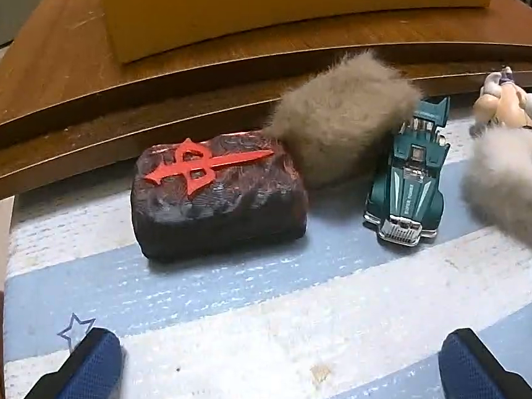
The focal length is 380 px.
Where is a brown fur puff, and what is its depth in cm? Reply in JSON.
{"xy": [343, 114], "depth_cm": 12.4}
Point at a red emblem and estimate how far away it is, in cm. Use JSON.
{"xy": [198, 167], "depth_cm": 12.1}
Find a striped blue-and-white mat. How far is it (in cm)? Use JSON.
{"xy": [281, 318], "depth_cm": 12.0}
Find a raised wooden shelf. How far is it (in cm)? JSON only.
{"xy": [64, 71], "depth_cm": 14.9}
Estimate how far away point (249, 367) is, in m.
0.110
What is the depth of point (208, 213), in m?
0.117
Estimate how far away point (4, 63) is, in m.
0.164
